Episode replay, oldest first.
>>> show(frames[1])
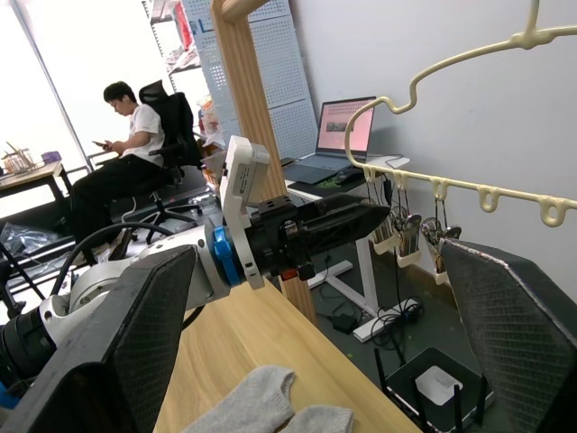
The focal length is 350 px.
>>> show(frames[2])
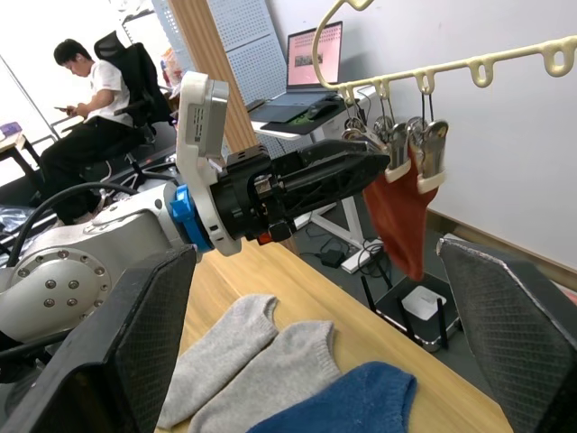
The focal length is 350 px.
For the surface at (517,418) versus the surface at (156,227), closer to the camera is the surface at (517,418).
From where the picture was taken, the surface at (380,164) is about 23.6 cm away.
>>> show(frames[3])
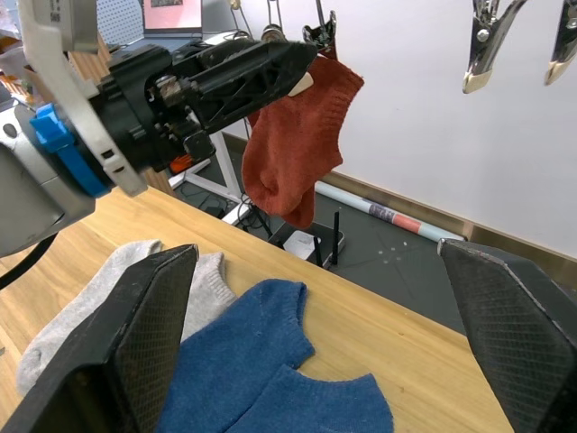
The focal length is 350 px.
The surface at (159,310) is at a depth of 7.4 cm.
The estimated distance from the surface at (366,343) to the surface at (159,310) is 24.9 cm.
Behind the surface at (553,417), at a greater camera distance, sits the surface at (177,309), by 2.5 cm.
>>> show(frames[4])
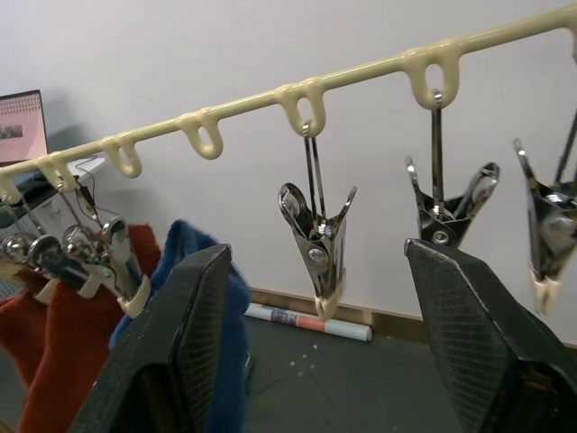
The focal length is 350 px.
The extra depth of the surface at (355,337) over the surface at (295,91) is 87.4 cm.
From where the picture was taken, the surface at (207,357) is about 7.7 cm away.
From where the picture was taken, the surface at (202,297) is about 7.5 cm away.
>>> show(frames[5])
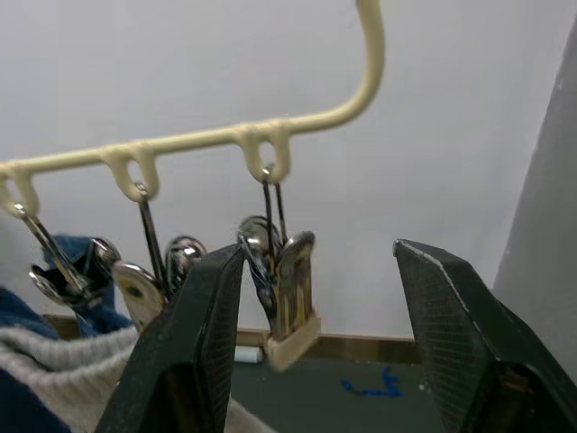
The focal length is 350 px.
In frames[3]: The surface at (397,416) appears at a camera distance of 24.3 cm.
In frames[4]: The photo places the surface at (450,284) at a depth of 8.1 cm.
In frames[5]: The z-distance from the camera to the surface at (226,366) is 7.9 cm.
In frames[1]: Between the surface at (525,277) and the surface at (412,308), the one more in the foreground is the surface at (525,277).
